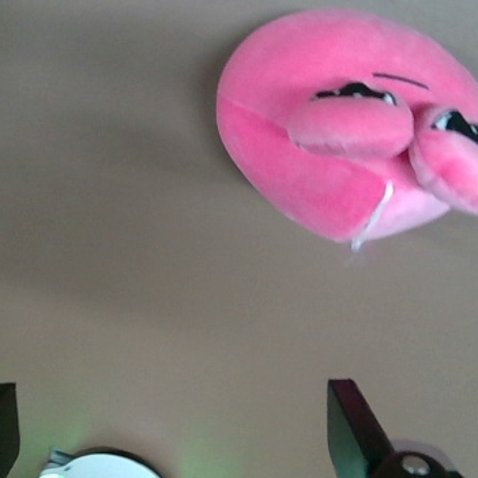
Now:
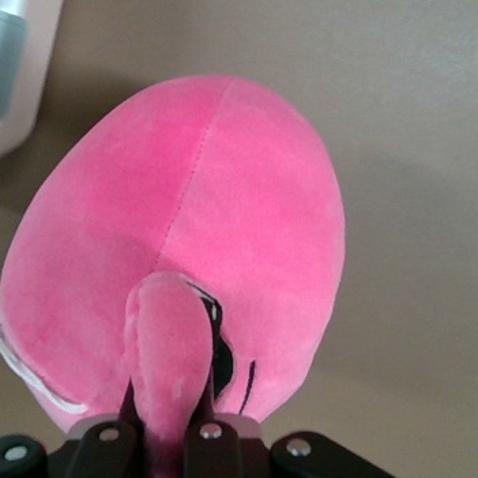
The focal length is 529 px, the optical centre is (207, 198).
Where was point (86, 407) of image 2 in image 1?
moved
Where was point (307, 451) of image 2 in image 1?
on the gripper
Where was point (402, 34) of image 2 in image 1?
out of view
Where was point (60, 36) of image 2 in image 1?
out of view
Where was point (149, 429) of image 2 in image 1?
on the gripper
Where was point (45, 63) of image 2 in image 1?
out of view
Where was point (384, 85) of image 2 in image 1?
out of view
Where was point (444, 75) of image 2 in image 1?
out of view
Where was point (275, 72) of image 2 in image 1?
out of view
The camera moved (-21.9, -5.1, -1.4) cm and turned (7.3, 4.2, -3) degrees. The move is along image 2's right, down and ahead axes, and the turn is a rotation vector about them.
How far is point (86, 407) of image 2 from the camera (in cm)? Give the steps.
Same point in image 1: it moved, so can't triangulate
Estimated depth: about 15.4 cm
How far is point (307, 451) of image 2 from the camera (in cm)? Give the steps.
Same point in image 1: it moves with the camera, so can't triangulate
Estimated depth: about 10.7 cm
